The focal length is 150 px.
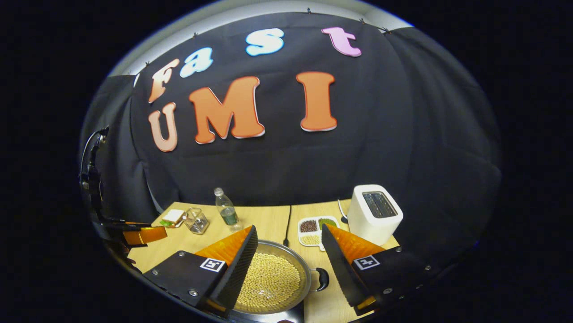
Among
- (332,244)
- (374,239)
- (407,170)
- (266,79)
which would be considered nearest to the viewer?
(332,244)

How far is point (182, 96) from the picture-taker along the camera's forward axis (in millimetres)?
464

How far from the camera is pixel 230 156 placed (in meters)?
0.590

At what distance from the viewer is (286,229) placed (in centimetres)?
50.5

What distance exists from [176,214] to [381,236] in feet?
2.786

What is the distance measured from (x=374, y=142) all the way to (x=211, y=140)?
0.725 m

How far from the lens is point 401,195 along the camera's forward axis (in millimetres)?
667

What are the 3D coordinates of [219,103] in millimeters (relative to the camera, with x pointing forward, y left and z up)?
(491, 277, 280)

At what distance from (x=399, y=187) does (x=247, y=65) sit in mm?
1045

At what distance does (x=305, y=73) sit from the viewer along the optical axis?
1.476 feet

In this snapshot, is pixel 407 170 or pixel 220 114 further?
pixel 407 170

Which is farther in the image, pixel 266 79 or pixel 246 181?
pixel 246 181

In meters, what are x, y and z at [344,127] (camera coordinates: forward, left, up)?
(0.540, -0.237, 0.171)

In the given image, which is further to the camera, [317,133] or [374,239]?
[317,133]

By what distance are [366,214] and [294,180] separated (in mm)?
373

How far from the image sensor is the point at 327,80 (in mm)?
459

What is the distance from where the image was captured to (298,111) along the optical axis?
1.694ft

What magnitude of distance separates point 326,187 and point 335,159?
160mm

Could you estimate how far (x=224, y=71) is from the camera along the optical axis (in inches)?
17.02

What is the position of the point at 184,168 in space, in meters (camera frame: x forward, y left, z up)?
(0.622, 0.547, -0.027)

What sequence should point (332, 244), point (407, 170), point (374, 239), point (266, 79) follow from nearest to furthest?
point (332, 244)
point (374, 239)
point (266, 79)
point (407, 170)

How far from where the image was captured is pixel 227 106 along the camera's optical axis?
19.61 inches

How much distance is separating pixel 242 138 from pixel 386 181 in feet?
2.492
